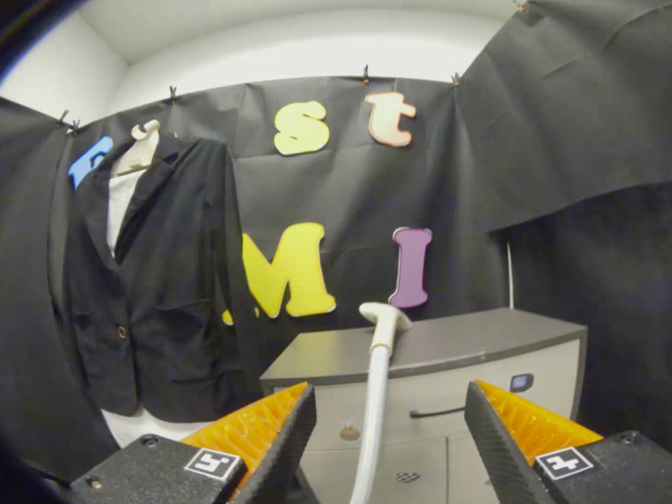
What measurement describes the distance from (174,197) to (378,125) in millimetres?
790

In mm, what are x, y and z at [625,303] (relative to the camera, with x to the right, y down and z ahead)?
(619, 123, 425)

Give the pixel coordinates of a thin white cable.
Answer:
[510, 273]

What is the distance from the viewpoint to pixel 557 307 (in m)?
0.67

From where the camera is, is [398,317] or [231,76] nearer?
[398,317]

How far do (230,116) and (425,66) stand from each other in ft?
2.82

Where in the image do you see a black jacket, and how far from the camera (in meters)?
(160, 282), 0.469 meters

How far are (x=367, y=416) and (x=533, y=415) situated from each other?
0.926 feet

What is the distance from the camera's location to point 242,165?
0.95 meters

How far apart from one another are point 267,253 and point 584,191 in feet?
2.88

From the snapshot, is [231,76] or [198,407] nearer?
[198,407]

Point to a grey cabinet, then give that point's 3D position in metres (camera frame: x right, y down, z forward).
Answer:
(434, 433), at (0.139, 0.327, 0.375)

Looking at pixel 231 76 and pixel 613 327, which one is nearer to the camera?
pixel 613 327

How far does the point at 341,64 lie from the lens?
3.497 feet

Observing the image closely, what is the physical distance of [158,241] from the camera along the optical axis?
0.49 metres

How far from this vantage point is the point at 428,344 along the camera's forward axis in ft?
1.57

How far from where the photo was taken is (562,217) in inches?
24.92

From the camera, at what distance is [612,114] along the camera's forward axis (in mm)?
357

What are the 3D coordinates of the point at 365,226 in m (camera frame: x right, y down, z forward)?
(0.095, -0.094, 0.986)

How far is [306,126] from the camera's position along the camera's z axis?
1003 mm
